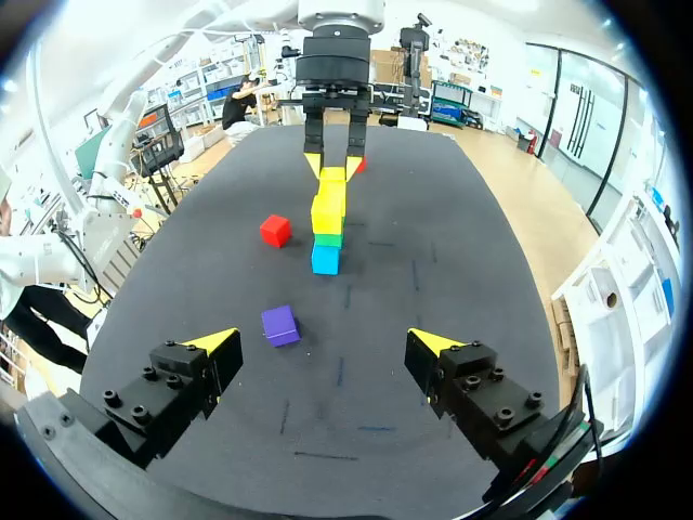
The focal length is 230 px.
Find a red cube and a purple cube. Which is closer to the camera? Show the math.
Red cube: at (275, 230), depth ~ 29.8 cm
Purple cube: at (277, 320), depth ~ 21.2 cm
Compare the depths: 21.2 < 29.8
Closer to the camera: purple cube
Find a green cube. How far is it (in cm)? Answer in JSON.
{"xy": [332, 241], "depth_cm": 25.9}
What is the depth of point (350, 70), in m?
0.154
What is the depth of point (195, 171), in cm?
222.8
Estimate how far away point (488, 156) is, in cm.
227.3
